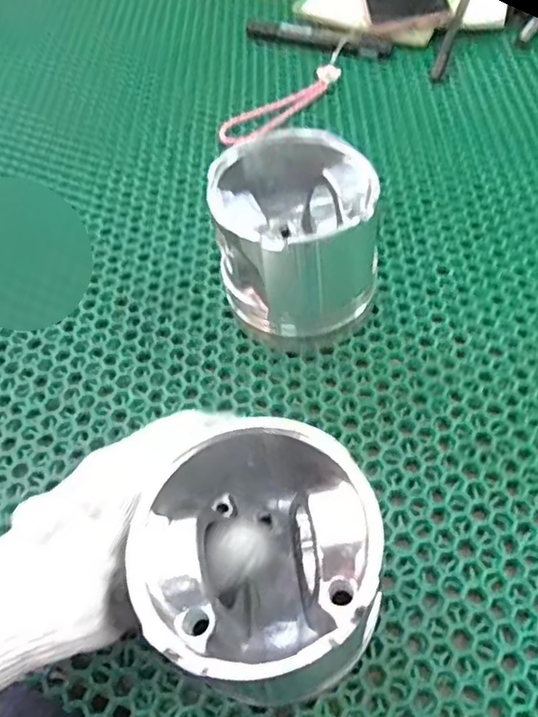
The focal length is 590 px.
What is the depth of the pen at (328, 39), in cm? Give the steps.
Edge pixels: (247, 26), (392, 50)
Physical size across the view ~ 13.6 cm
Size in the image = sqrt((392 - 247)**2 + (50 - 26)**2) = 147 px
Depth = focal length * physical size / size in the image = 590 * 13.6 / 147 = 54.6 cm
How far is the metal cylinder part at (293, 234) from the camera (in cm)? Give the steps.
Edge pixels: (293, 128), (293, 341)
Physical size across the view ~ 12.6 cm
Size in the image = 341 - 128 = 213 px
Depth = focal length * physical size / size in the image = 590 * 12.6 / 213 = 34.9 cm
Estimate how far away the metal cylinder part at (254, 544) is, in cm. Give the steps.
Edge pixels: (254, 417), (254, 705)
Physical size across the view ~ 12.2 cm
Size in the image = 705 - 417 = 288 px
Depth = focal length * physical size / size in the image = 590 * 12.2 / 288 = 25.0 cm
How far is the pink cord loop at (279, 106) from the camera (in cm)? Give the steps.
Edge pixels: (217, 135), (348, 41)
Physical size across the view ~ 13.7 cm
Size in the image = sqrt((348 - 217)**2 + (135 - 41)**2) = 161 px
Depth = focal length * physical size / size in the image = 590 * 13.7 / 161 = 50.2 cm
